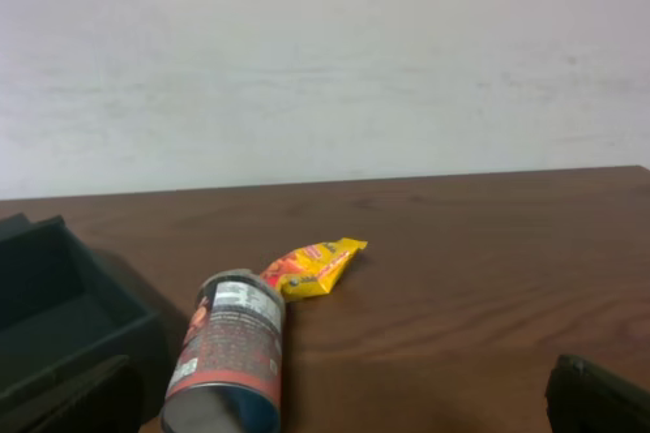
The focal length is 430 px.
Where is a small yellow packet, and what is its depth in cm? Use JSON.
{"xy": [304, 273], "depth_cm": 37.6}
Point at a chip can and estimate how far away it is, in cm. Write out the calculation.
Location: (219, 415)
Edges: (178, 362), (280, 366)
Apparent span = sqrt((280 - 178)^2 + (366 - 362)^2) = 102 px
True span: about 5.8 cm
Depth = focal length * true span / apparent span = 430 * 5.8 / 102 = 24.5 cm
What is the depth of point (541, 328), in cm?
34.7
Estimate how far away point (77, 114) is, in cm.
53.3
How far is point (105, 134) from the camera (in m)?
0.55
